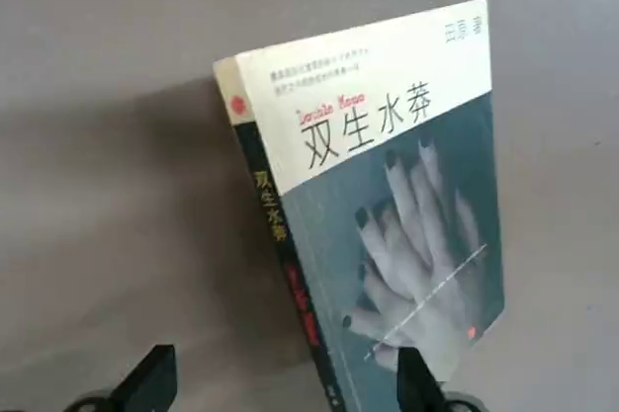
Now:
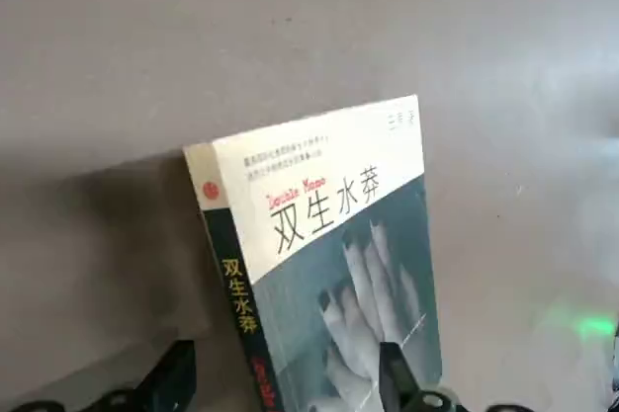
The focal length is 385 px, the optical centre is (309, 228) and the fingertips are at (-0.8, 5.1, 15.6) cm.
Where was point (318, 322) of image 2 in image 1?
[354, 238]
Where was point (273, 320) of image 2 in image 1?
[304, 231]
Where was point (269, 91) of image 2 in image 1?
[313, 5]
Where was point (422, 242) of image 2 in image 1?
[485, 168]
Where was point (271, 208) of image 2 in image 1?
[301, 124]
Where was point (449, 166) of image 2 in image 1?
[528, 83]
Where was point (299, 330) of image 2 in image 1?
[332, 243]
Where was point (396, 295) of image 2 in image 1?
[448, 221]
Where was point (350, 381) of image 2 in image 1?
[390, 299]
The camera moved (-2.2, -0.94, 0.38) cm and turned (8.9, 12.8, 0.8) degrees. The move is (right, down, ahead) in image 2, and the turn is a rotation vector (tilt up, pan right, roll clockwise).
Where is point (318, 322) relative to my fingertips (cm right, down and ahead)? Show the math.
Same point in image 1: (354, 238)
Lens distortion: small
With the camera's turn undone = (354, 238) rotated by (-8.9, -12.8, -0.8) degrees = (268, 299)
Disparity in x = 268 − 318 = -50 px
Pixels from centre = 268 − 309 = -41 px
Depth = (focal length × move right − pixels from centre × move ahead) ÷ disparity = (385 × (-2.2) − (-41) × 0.38) ÷ (-50) = (-847 − (-15.58)) ÷ (-50) = -831.42 ÷ (-50) = 16.6 cm
Right of the camera = (x − centre x) × depth ÷ focal length = (318 − 309) × 16.6 ÷ 385 = 0.4 cm
Down from the camera = (y − centre y) × depth ÷ focal length = (322 − 228) × 16.6 ÷ 385 = 4.1 cm
From the fingertips = (right, down, depth) − fingertips = (0.4, 4.1, 16.6) − (-0.8, 5.1, 15.6) = (1.2, -1.0, 1.0) cm
Between the fingers? maybe
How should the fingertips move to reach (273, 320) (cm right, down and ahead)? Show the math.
Same point in image 1: (304, 231)
Lens distortion: small
With the camera's turn undone = (304, 231) rotated by (-8.9, -12.8, -0.8) degrees = (216, 293)
Disparity in x = 216 − 273 = -57 px
Pixels from centre = 216 − 309 = -93 px
Depth = (focal length × move right − pixels from centre × move ahead) ÷ disparity = (385 × (-2.2) − (-93) × 0.38) ÷ (-57) = (-847 − (-35.34)) ÷ (-57) = -811.66 ÷ (-57) = 14.2 cm
Right of the camera = (x − centre x) × depth ÷ focal length = (273 − 309) × 14.2 ÷ 385 = -1.3 cm
Down from the camera = (y − centre y) × depth ÷ focal length = (320 − 228) × 14.2 ÷ 385 = 3.4 cm
From the fingertips = (right, down, depth) − fingertips = (-1.3, 3.4, 14.2) − (-0.8, 5.1, 15.6) = (-0.5, -1.7, -1.4) cm
Between the fingers? no
